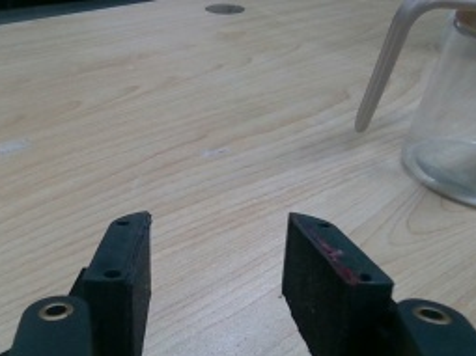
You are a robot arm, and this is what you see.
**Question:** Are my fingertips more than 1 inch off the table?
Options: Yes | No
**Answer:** Yes

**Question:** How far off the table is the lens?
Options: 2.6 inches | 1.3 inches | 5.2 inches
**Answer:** 5.2 inches

